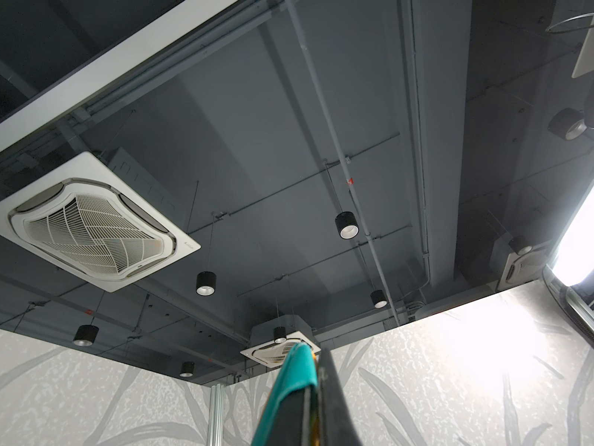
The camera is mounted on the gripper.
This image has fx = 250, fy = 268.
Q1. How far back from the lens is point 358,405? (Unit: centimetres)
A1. 66.5 cm or so.

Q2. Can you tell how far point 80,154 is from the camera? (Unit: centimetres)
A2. It's about 158.9 cm away.

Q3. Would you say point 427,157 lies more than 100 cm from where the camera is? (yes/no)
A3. yes

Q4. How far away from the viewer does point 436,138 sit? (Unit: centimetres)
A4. Its depth is about 207.7 cm.

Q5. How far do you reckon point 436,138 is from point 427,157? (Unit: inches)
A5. Roughly 6.7 in.

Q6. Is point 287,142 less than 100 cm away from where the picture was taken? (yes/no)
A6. no

